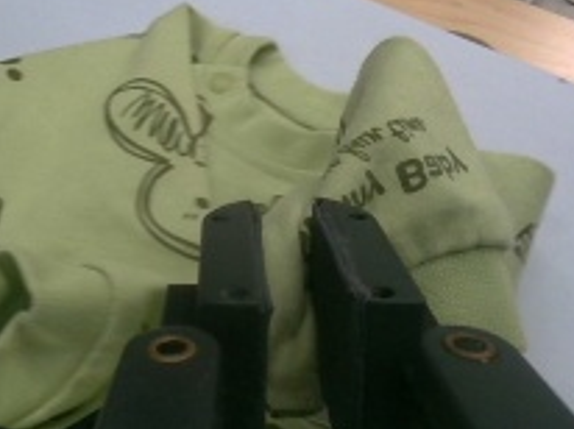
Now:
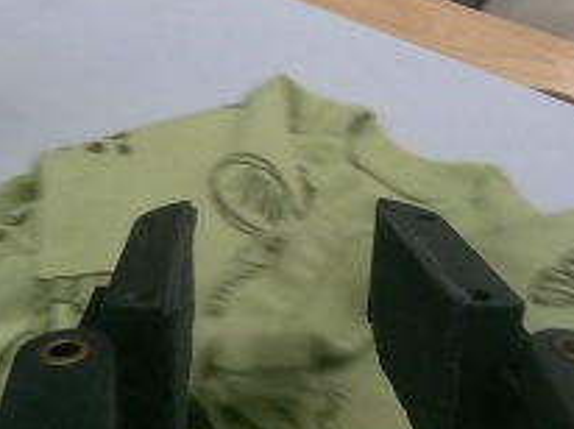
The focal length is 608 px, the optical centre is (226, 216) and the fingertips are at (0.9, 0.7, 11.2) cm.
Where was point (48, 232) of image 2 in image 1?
out of view
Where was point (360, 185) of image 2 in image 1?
[259, 113]
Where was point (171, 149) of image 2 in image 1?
[65, 74]
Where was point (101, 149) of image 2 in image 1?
out of view
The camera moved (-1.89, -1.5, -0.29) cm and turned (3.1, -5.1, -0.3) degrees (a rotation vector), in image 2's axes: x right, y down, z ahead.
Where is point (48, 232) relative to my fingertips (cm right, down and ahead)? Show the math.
Match in image 1: out of view, so can't triangulate
Depth ≈ 20.9 cm
Right of the camera = (x - centre x) · depth / focal length = (48 - 226) · 20.9 / 608 = -6.1 cm
Down from the camera = (y - centre y) · depth / focal length = (232 - 216) · 20.9 / 608 = 0.5 cm
From the fingertips = (right, down, depth) - fingertips = (-6.1, 0.5, 20.9) - (0.9, 0.7, 11.2) = (-7.0, -0.2, 9.7) cm
If I closed now, would that point be between the fingertips? no
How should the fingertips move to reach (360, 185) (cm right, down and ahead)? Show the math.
Match in image 1: (259, 113)
Lens distortion: small
Without the rotation = (259, 113) rotated by (-3.1, 5.1, 0.3) degrees = (314, 146)
Disparity in x = 314 - 360 = -46 px
Pixels from centre = 314 - 226 = 88 px
Depth = (focal length · move right - pixels from centre · move ahead) / disparity = (608 · (-1.89) - 88 · (-0.29)) / (-46) = (-1149.12 - (-25.52)) / (-46) = -1123.6 / (-46) = 24.4 cm
Right of the camera = (x - centre x) · depth / focal length = (360 - 226) · 24.4 / 608 = 5.4 cm
Down from the camera = (y - centre y) · depth / focal length = (185 - 216) · 24.4 / 608 = -1.2 cm
From the fingertips = (right, down, depth) - fingertips = (5.4, -1.2, 24.4) - (0.9, 0.7, 11.2) = (4.5, -1.9, 13.2) cm
If I closed now, would that point be between the fingertips? no
